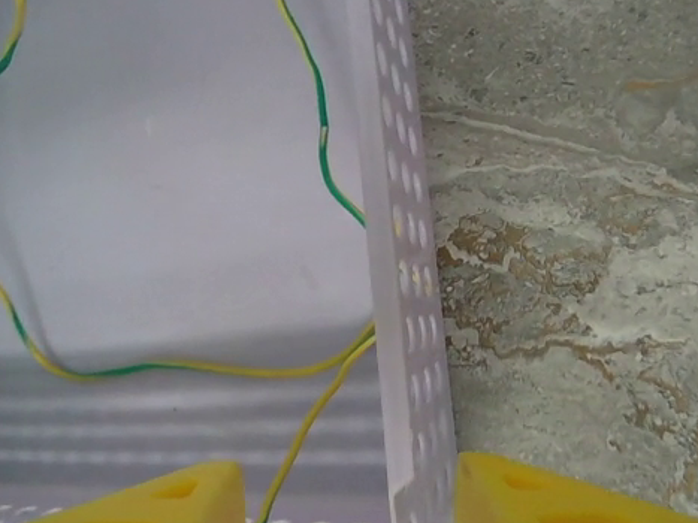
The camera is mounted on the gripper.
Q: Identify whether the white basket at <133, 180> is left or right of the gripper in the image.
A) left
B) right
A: A
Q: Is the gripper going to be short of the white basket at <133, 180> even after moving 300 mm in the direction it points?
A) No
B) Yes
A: A
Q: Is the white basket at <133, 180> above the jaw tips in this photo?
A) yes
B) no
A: A
